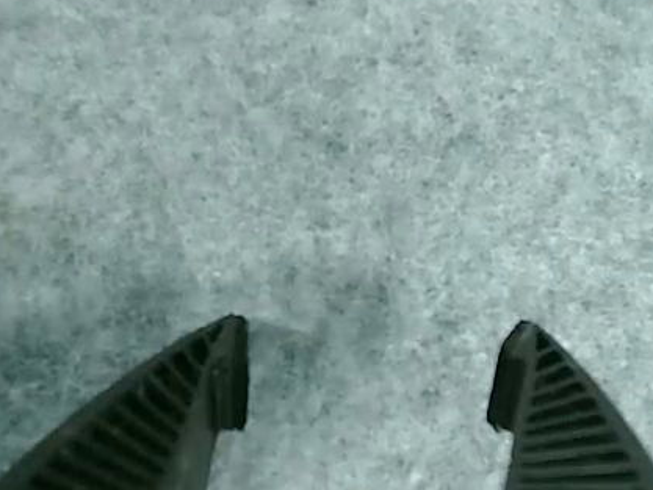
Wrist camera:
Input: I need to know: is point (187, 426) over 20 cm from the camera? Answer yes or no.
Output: no
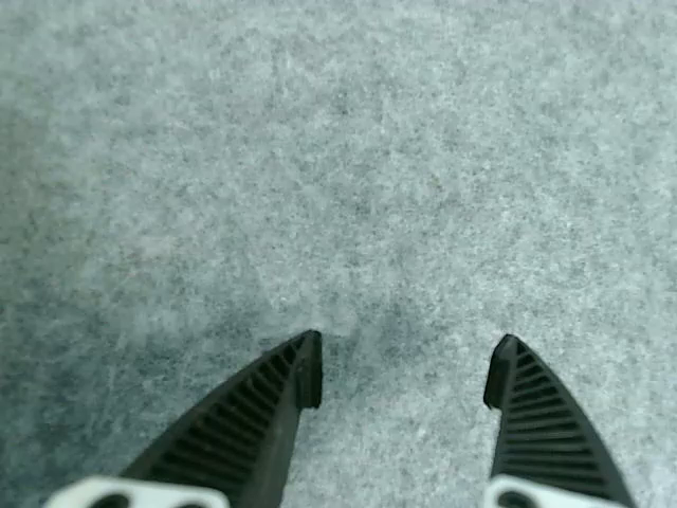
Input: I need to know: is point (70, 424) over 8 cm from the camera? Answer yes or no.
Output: yes
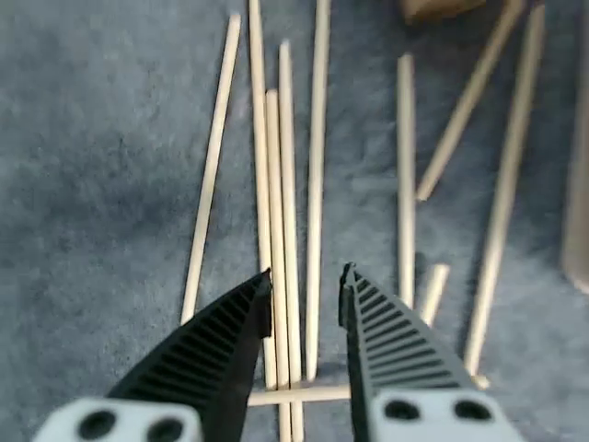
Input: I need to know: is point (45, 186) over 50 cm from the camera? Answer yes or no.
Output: no
